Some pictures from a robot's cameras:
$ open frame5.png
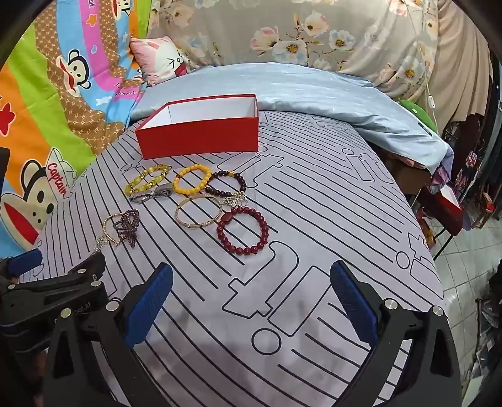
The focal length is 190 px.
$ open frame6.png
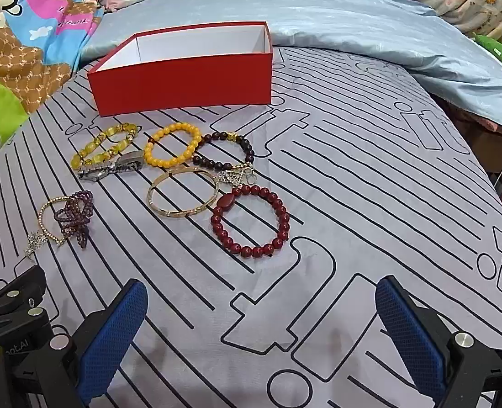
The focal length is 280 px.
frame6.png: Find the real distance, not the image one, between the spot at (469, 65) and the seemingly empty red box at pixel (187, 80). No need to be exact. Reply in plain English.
Around 24 inches, point to point.
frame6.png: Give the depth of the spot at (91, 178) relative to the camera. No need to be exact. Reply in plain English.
10 inches from the camera.
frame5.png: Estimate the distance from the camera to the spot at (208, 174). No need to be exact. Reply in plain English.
About 11 inches from the camera.
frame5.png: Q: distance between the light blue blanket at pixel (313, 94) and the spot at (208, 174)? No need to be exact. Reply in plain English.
Close to 21 inches.
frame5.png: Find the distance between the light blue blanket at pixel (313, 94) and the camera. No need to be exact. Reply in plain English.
It's roughly 22 inches from the lens.
